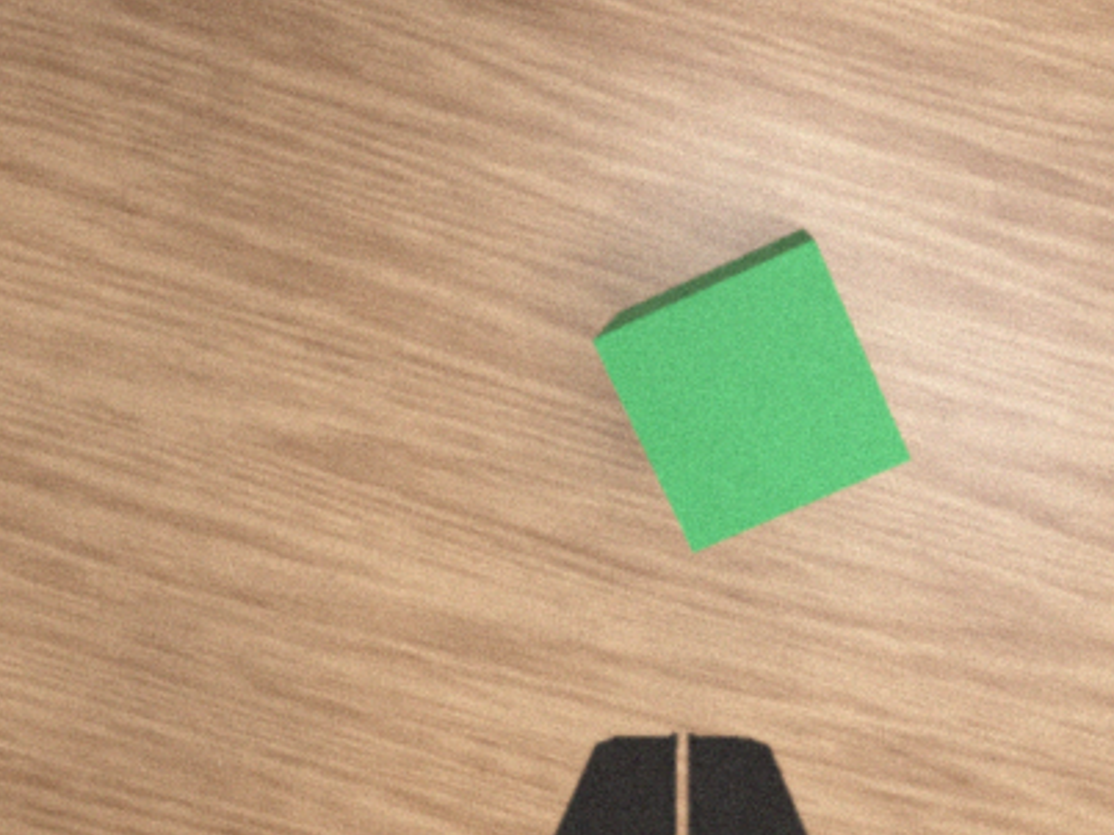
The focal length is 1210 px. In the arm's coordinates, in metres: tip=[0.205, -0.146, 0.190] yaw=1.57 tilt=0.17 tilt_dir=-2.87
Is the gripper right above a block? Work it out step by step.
Block: at (750, 391)
Where the gripper would land: (712, 475)
Gap right in the picture ≈ 0.006 m
Gap up in the picture ≈ 0.014 m
Picture right, in the arm's axes = (cos(yaw), sin(yaw)) = (cos(1.57), sin(1.57)) = (0.001, 1.000)
Picture up, in the arm's axes = (-sin(yaw), cos(yaw)) = (-1.000, 0.001)
Move = gap right × picture right + gap up × picture up = 0.006 × (0.001, 1.000) + 0.014 × (-1.000, 0.001) = (-0.014, 0.006) m
Target = tip + move = (0.205, -0.146) + (-0.014, 0.006) = (0.191, -0.140) m
Length of the move = √((-0.014)² + 0.006²) = 0.015 m
Lined up (within 0.02 m)? 0.015 < 0.02, so yes
